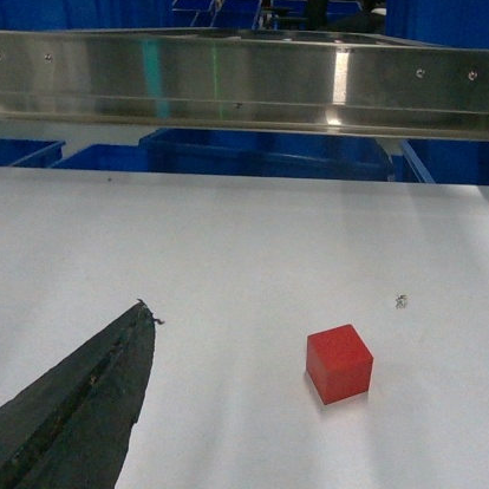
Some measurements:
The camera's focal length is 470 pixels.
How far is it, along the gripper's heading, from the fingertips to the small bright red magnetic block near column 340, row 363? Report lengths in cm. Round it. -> 15 centimetres
